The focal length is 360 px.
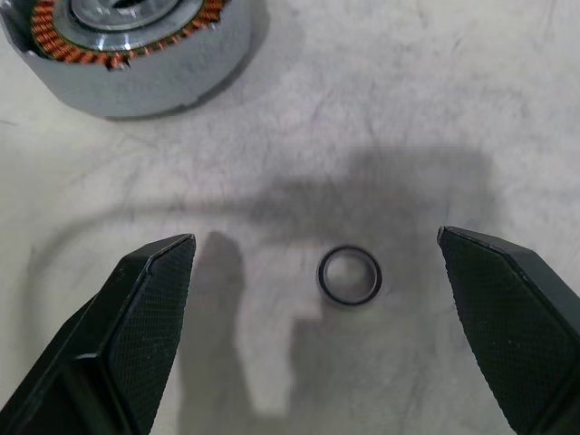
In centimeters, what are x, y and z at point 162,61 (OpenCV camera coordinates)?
(-4.4, -5.7, 12.9)

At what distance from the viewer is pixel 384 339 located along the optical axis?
0.112 m

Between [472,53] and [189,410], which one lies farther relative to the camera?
[472,53]

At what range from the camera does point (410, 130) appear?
144mm

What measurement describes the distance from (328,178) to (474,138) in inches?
2.40

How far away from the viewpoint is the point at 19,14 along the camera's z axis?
0.451 feet

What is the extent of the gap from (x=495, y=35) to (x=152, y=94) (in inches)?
6.03

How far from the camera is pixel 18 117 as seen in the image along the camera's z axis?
0.495ft

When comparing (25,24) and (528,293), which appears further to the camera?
(25,24)

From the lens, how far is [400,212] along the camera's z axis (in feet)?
0.427

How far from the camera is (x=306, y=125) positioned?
0.147m

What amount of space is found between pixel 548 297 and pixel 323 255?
6.9 centimetres

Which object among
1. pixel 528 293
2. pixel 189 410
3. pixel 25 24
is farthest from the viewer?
pixel 25 24

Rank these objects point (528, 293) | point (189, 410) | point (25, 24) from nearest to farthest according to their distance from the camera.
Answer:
point (528, 293), point (189, 410), point (25, 24)

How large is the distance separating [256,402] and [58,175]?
0.364 ft

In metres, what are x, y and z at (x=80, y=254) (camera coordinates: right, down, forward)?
(-0.071, 0.013, 0.123)

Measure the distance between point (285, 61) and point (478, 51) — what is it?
0.086 m

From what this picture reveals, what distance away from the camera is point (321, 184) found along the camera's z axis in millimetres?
136

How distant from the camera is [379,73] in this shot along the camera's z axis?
0.156 meters

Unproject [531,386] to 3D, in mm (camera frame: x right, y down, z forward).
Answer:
(45, 31, 65)

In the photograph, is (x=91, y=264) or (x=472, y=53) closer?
(x=91, y=264)

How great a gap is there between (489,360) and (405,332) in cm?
3.6

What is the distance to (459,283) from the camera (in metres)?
0.092
